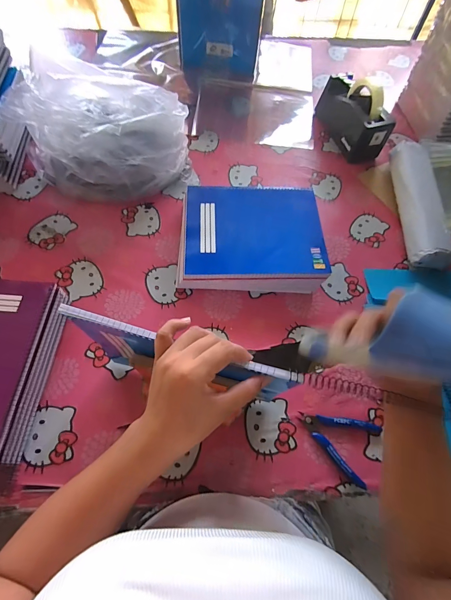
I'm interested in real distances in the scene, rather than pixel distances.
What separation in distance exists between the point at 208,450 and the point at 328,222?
0.493m

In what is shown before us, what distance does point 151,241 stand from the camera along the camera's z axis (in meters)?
0.599

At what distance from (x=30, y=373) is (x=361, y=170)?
77.3 cm

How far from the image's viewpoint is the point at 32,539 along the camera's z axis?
0.880ft

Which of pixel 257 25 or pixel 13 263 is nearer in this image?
pixel 13 263

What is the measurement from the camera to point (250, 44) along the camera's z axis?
31.52 inches

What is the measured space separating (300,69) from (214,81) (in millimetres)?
626

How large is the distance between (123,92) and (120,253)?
0.278 meters

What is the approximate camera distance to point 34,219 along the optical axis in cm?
60.8

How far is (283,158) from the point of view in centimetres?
72.2

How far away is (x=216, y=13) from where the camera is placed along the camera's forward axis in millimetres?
753

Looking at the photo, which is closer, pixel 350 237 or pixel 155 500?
pixel 155 500

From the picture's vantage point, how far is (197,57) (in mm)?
826

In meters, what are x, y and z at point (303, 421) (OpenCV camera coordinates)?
(0.117, 0.184, 0.462)

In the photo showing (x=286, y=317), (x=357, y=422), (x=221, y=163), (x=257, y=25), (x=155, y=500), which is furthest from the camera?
(x=257, y=25)

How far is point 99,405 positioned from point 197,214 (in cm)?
36.2

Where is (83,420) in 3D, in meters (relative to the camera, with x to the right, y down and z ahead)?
(-0.210, 0.178, 0.453)

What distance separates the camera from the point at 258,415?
1.530ft

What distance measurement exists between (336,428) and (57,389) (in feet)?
1.410

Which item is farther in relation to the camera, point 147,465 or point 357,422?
point 357,422

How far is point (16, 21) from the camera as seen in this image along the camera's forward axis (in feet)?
4.567

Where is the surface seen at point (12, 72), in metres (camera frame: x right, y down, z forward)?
(-0.434, -0.462, 0.622)

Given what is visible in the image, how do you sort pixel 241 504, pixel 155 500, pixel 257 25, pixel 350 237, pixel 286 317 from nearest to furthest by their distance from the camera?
1. pixel 241 504
2. pixel 155 500
3. pixel 286 317
4. pixel 350 237
5. pixel 257 25
